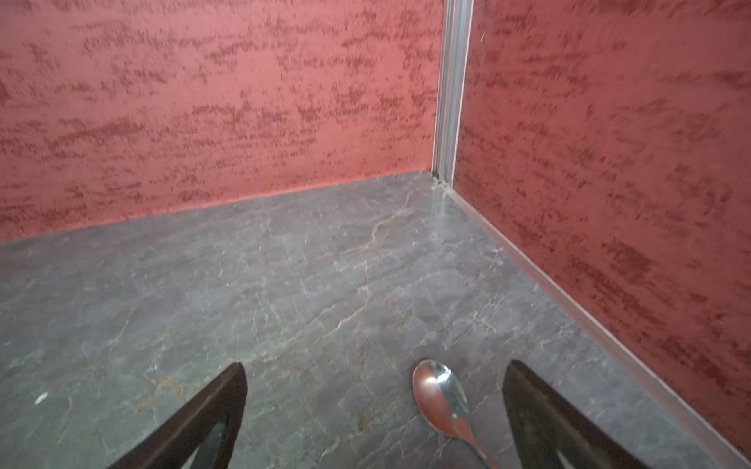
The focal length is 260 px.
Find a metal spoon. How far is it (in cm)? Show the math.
Position in the image: (436, 394)
Endpoints: (433, 427), (468, 406)
Apparent size = √((468 - 433)² + (427 - 406)²) = 41 px
Actual size ≈ 2.8 cm
Distance = focal length · actual size / apparent size = 260 · 2.8 / 41 = 17.8 cm
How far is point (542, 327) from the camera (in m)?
0.234
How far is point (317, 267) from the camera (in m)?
0.313
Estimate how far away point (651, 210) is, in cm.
22.4
